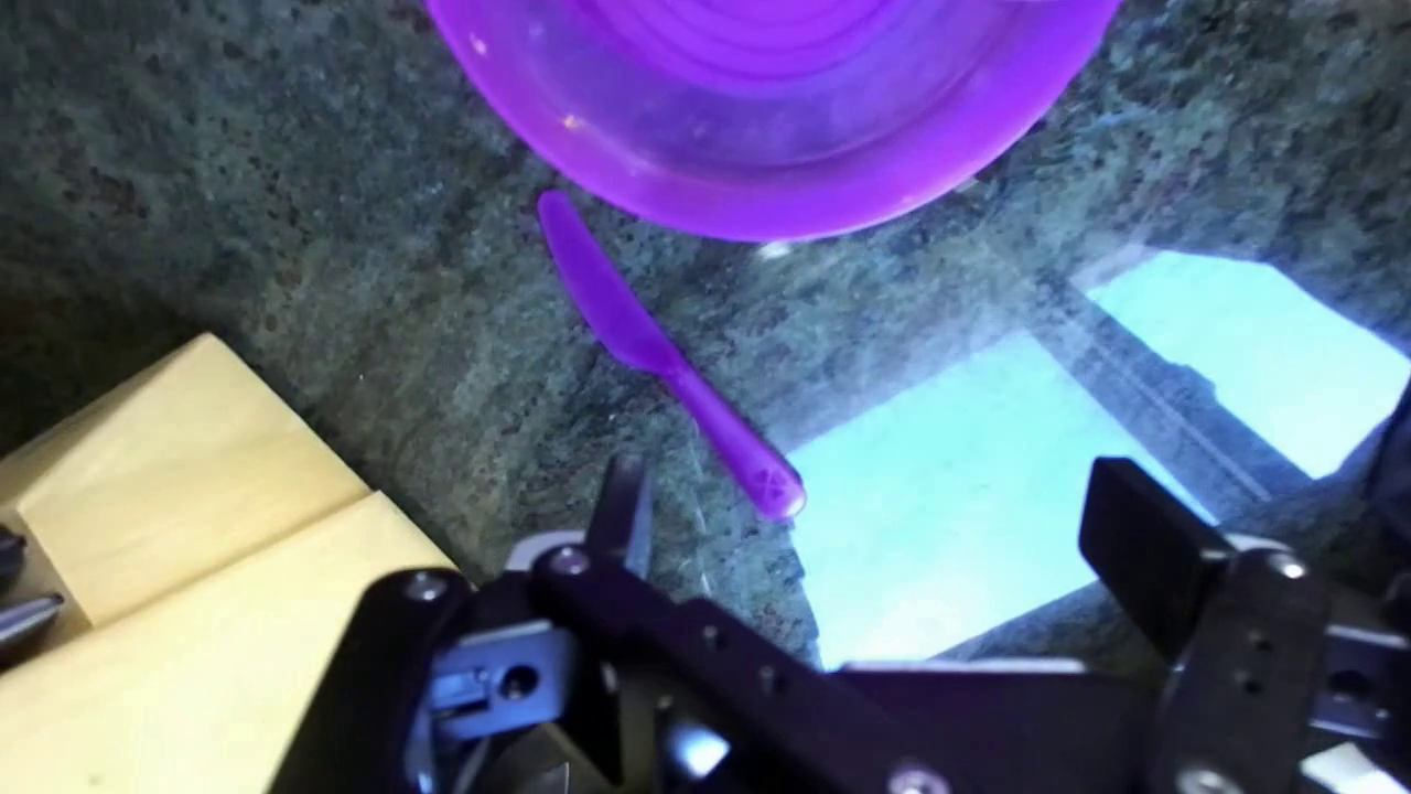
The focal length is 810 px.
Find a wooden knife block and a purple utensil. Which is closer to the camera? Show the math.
Wooden knife block: at (221, 596), depth ≈ 24.2 cm
Purple utensil: at (649, 344), depth ≈ 31.7 cm
Depths: 24.2 < 31.7
Closer to the camera: wooden knife block
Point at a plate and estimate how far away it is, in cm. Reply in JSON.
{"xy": [772, 193], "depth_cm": 23.6}
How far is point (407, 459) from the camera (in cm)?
33.9
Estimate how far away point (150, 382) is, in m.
0.262
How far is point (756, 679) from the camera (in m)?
0.084
